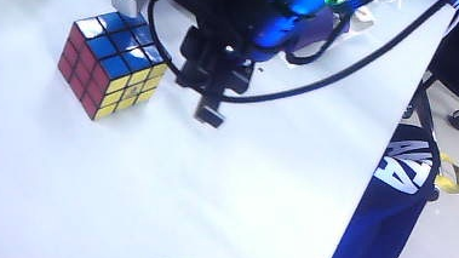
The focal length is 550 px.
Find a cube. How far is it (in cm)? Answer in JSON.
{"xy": [113, 68], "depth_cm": 39.6}
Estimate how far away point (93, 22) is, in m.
0.41
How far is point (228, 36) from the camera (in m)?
0.38
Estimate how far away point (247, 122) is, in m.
0.50
